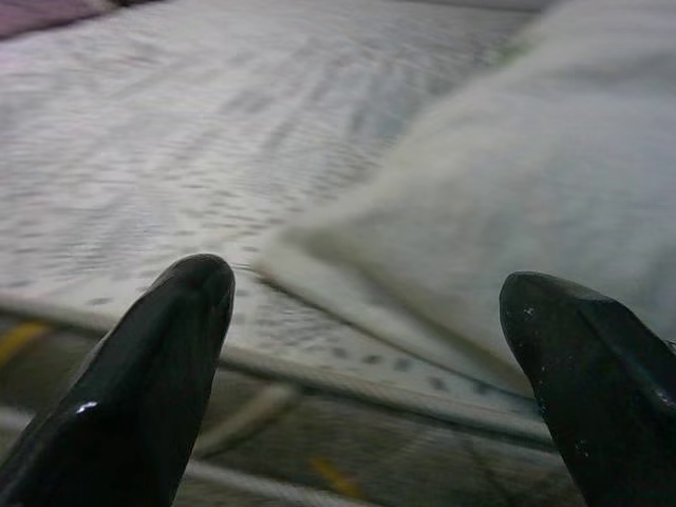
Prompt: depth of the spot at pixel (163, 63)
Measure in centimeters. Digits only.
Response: 61.8

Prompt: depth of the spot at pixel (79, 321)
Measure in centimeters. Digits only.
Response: 23.7

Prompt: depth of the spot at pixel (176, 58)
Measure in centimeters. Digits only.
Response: 64.2

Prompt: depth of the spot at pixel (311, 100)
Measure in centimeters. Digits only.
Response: 53.2

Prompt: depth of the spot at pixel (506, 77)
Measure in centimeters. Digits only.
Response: 22.3

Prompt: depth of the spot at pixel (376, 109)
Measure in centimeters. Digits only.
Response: 52.6

